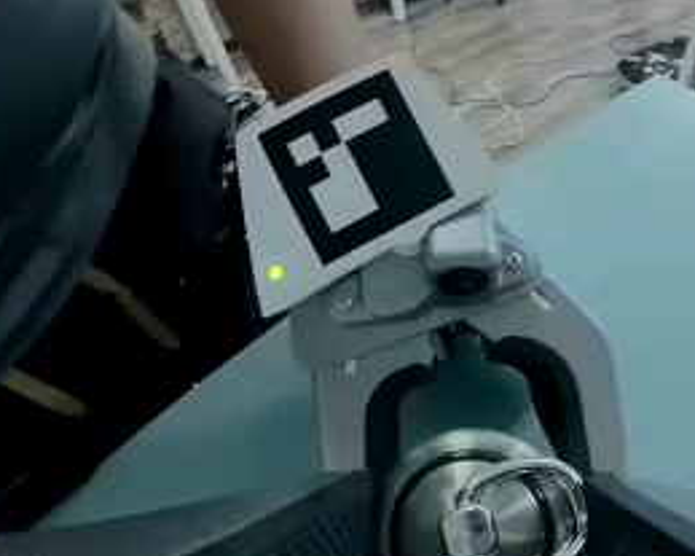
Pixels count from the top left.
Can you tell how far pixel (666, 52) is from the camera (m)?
Maybe 1.44 meters.
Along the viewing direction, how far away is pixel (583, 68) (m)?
Close to 1.66 meters.
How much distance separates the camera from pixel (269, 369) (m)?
0.28 meters.
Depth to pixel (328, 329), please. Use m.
Maybe 0.15 meters.
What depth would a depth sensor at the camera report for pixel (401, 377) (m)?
Looks like 0.15 meters.
